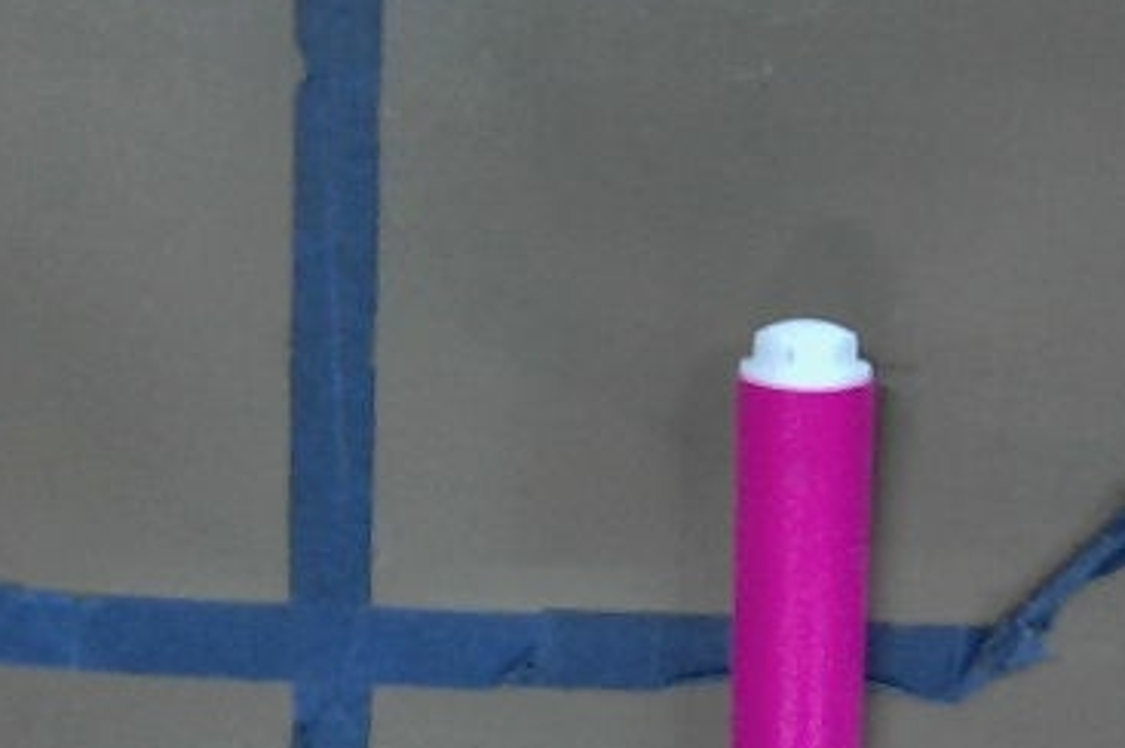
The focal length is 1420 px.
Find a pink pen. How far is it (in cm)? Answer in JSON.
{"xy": [801, 381], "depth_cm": 16.1}
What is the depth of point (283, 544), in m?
0.173
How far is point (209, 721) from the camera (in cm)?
17.6
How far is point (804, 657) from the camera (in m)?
0.165
